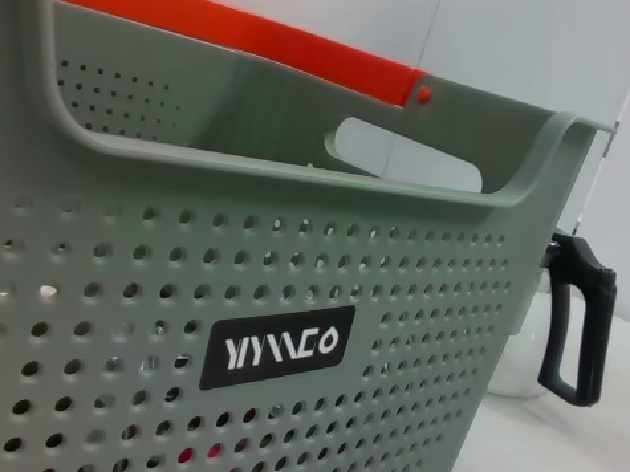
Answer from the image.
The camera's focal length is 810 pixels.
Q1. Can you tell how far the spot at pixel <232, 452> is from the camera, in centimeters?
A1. ~24.7 cm.

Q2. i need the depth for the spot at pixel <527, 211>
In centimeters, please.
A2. ~32.1 cm.

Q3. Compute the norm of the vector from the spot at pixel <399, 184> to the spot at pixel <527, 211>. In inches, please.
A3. ~3.7 in.

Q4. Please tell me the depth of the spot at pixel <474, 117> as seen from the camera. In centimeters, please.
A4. ~41.1 cm.

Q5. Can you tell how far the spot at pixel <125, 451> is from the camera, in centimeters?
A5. ~21.8 cm.

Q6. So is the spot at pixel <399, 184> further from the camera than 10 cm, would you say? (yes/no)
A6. Yes.

